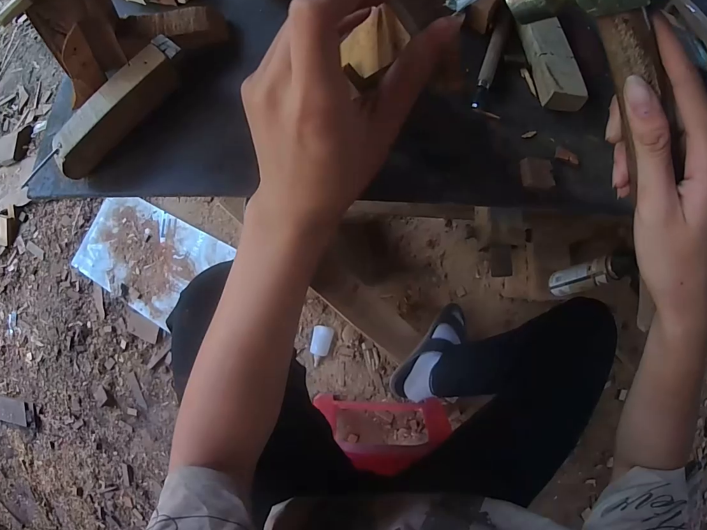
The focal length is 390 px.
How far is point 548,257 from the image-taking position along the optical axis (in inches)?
36.74

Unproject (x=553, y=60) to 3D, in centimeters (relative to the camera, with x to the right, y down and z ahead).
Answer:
(16.9, -16.3, 26.1)

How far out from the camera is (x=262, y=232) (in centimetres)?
22.5

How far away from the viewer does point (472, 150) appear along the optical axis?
0.262 meters

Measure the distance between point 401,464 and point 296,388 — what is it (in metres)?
0.261

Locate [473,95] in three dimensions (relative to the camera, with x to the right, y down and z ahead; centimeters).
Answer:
(9.5, -12.9, 27.4)

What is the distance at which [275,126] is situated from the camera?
0.551 feet

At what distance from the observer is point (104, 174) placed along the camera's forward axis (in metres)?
0.262

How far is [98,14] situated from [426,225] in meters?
0.966

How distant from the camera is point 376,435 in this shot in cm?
101.9

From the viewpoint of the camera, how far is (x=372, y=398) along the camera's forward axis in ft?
3.400

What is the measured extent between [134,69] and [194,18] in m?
0.069

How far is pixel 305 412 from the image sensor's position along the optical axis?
1.416 feet

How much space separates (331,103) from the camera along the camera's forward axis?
147mm

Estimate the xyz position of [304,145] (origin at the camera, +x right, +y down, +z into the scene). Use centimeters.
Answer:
(-2.1, -5.3, 16.8)
